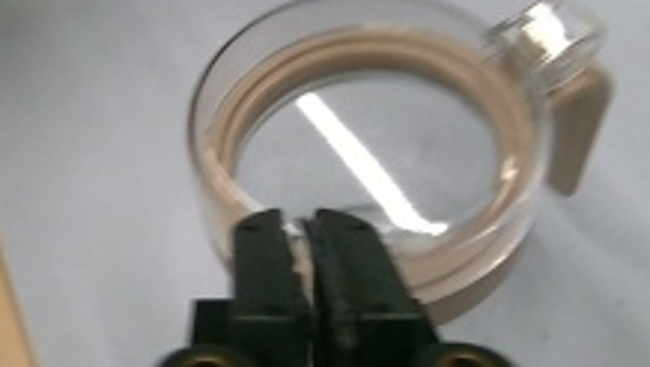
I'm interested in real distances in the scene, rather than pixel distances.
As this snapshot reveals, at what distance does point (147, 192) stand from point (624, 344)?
0.593 ft

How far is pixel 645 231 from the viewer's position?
237 mm

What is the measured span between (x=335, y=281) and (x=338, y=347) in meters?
0.010

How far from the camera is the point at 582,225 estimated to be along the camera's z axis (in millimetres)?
240

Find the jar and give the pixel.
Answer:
(374, 135)

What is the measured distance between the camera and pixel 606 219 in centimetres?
24.1

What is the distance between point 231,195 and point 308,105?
3.7 centimetres

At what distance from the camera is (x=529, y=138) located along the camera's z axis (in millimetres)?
148

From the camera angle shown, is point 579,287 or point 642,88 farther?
point 642,88

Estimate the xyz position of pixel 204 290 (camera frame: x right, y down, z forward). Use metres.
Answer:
(-0.046, 0.040, 0.238)

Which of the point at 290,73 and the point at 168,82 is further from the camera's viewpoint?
the point at 168,82

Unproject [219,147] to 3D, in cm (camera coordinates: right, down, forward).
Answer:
(-2.5, -0.8, 15.2)

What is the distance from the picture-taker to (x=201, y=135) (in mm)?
156

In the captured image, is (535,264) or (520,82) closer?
(520,82)

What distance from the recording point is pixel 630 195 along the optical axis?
0.803ft

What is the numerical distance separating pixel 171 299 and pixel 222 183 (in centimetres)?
10.8

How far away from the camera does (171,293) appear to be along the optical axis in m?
0.238

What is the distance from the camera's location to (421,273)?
13.2 centimetres
